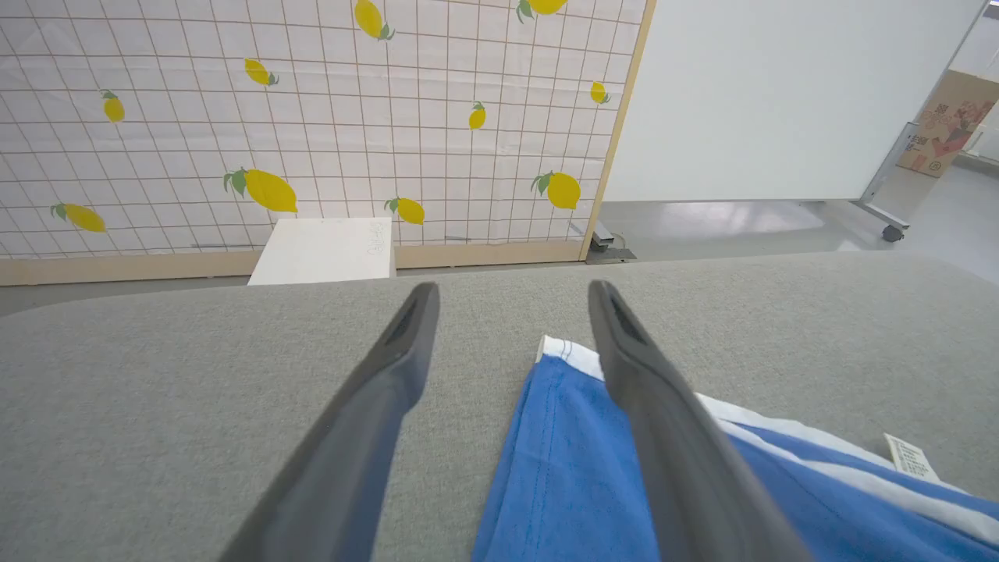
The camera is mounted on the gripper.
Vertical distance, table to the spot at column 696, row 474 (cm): 13.5
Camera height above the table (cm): 19.0
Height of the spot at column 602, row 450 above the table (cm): 1.5
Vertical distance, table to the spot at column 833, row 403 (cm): 0.0
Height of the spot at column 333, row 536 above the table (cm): 12.7
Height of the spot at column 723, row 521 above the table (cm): 13.6
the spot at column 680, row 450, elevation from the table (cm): 13.4
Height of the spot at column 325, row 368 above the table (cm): 0.0
